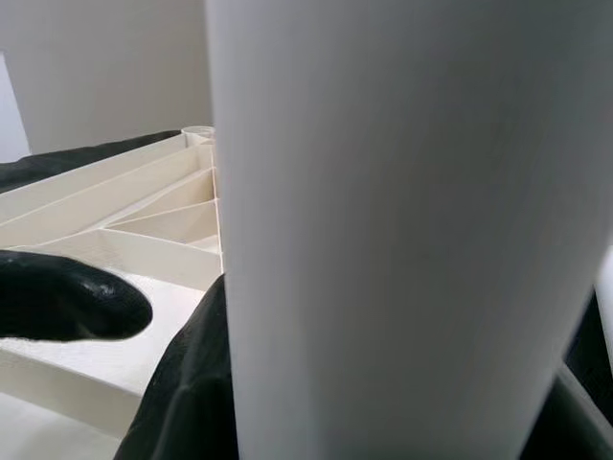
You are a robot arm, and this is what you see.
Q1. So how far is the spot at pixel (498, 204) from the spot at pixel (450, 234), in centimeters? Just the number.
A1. 0.7

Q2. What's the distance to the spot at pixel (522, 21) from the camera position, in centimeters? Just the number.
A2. 4.3

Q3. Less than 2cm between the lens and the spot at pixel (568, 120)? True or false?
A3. False.

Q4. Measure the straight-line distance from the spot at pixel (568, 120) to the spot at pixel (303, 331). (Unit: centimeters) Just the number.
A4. 4.5

